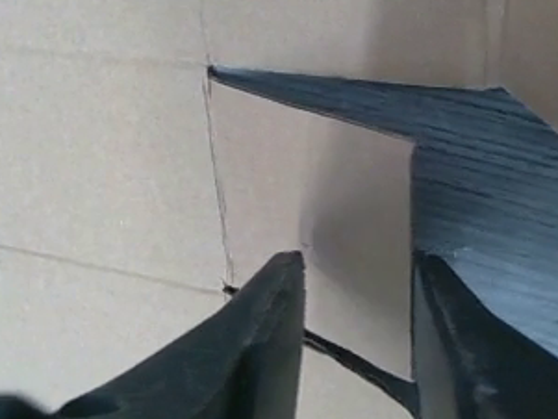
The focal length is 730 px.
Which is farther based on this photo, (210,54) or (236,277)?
(236,277)

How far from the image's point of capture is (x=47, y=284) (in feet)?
0.74

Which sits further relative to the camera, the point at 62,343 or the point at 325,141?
the point at 62,343

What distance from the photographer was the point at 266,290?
121 millimetres

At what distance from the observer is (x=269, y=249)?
0.18 metres

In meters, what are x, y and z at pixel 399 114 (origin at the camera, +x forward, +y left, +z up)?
(0.146, -0.025, 0.020)

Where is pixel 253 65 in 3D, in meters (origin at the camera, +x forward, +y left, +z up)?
(0.156, 0.005, 0.031)

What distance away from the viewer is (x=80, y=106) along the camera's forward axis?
18.4cm

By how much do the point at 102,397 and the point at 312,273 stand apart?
98 millimetres

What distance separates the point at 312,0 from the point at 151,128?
5.5 cm

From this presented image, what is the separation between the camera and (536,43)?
124 mm

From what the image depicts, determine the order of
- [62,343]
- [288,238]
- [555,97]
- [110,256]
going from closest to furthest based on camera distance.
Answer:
[555,97] < [288,238] < [110,256] < [62,343]

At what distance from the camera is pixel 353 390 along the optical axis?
188 mm

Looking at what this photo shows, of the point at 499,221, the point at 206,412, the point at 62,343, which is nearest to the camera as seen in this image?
the point at 206,412

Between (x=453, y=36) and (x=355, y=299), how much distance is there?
6.9 centimetres

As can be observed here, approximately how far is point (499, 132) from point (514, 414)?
82 mm

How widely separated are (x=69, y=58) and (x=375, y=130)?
3.05 inches

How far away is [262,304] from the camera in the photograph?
11.3cm

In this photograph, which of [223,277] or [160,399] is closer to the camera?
[160,399]

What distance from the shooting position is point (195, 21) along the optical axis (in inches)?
6.19

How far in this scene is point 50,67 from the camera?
0.596ft

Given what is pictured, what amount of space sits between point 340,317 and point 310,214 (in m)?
0.03

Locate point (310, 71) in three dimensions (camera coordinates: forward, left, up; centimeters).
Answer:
(15.0, -0.7, 2.9)
